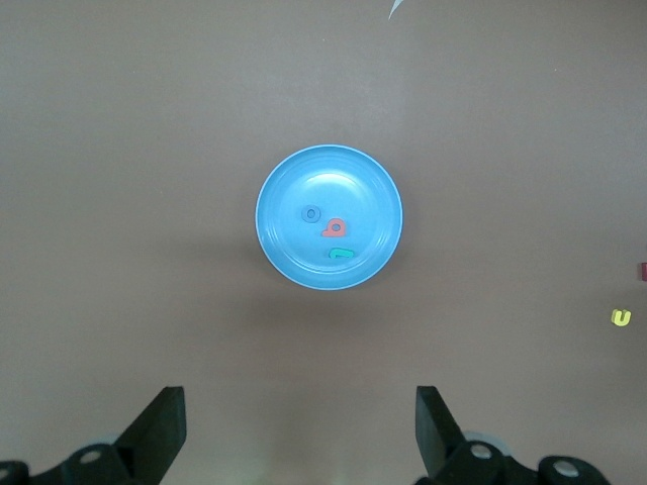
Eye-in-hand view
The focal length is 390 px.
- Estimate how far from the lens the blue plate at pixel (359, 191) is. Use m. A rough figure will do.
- ~0.54 meters
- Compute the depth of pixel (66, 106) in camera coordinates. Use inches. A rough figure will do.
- ~20 inches
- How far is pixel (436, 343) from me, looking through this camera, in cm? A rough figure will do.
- ~59 centimeters
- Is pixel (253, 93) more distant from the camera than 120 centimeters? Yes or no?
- No
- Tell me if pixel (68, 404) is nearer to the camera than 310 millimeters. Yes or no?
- No
